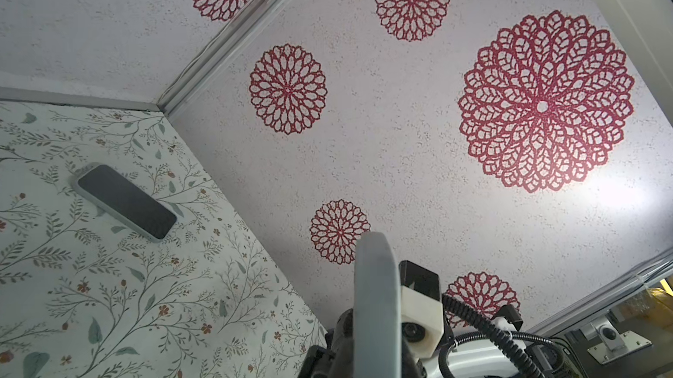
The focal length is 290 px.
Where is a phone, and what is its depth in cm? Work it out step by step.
Pixel: (102, 186)
Edge pixels: (113, 216), (135, 185)
Span in pixels = √((135 - 113)² + (216 - 185)²) = 38 px
Actual span ≈ 6.6 cm
Distance from the camera = focal length × actual span / span in pixels = 290 × 6.6 / 38 = 50.4 cm
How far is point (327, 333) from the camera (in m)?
0.81
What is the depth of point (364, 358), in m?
0.07
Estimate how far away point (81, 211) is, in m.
0.44
